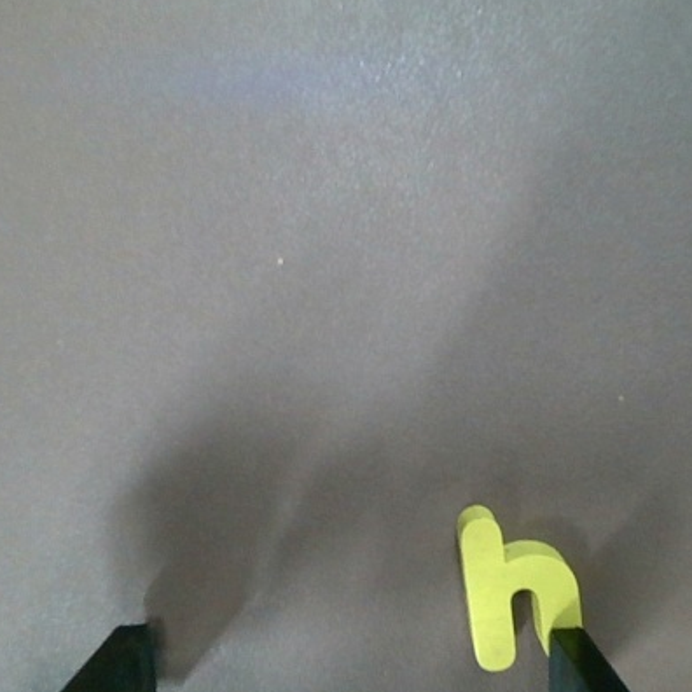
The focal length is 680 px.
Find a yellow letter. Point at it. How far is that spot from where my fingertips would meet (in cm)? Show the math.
Where the fingertips would meet: pixel (354, 631), depth: about 16.4 cm
Yellow letter: pixel (497, 570), depth: about 14.1 cm
Ahead = object depth - fingertip depth = 14.1 - 16.4 = -2.3 cm
Right of the fingertips: about 3.1 cm
Down from the fingertips: about -2.1 cm
Total distance = sqrt(ahead^2 + right^2 + down^2) = sqrt((-2.3)^2 + 3.1^2 + (-2.1)^2) = 4.4 cm
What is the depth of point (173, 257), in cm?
14.2
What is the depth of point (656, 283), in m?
0.141
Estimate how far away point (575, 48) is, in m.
0.136
